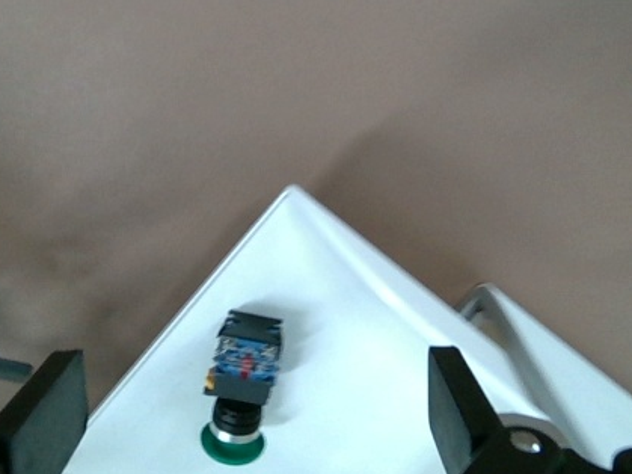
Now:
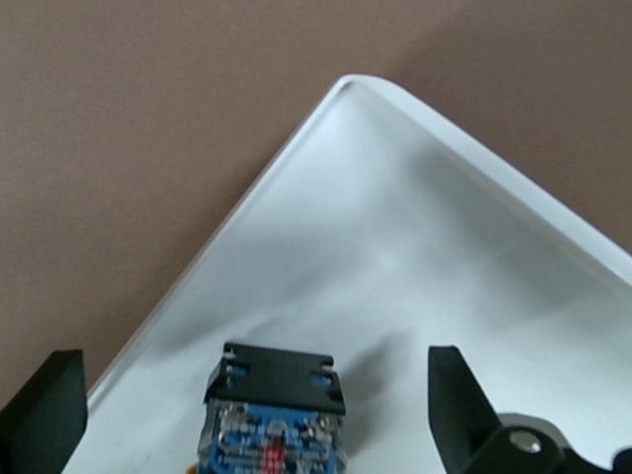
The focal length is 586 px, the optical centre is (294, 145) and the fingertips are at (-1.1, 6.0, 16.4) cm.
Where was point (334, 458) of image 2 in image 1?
[275, 364]
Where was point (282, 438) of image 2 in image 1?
[251, 354]
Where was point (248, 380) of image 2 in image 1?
[238, 328]
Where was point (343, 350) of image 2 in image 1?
[286, 316]
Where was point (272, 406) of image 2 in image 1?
[248, 340]
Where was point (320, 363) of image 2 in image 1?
[275, 322]
